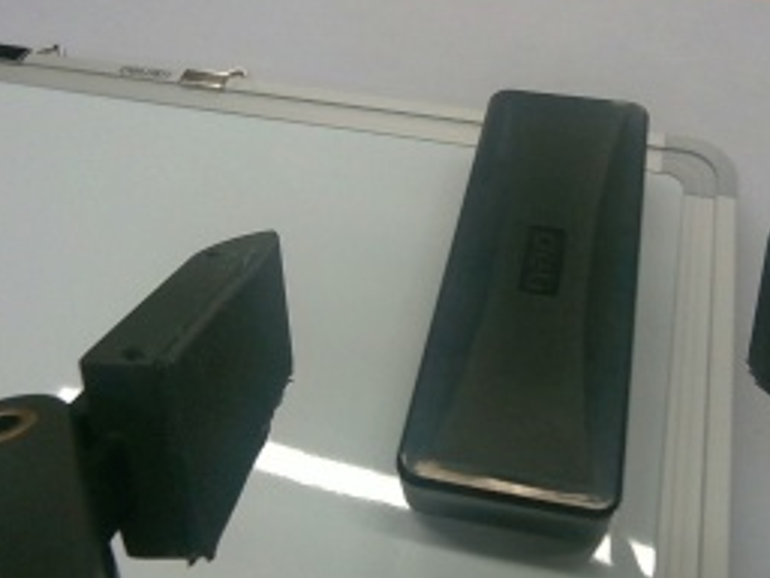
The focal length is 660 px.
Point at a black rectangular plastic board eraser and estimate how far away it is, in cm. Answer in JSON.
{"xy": [512, 444], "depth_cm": 14.7}
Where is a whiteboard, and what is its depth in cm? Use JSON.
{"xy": [34, 194], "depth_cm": 23.6}
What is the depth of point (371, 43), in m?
0.285
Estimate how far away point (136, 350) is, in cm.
6.8
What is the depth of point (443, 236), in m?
0.219
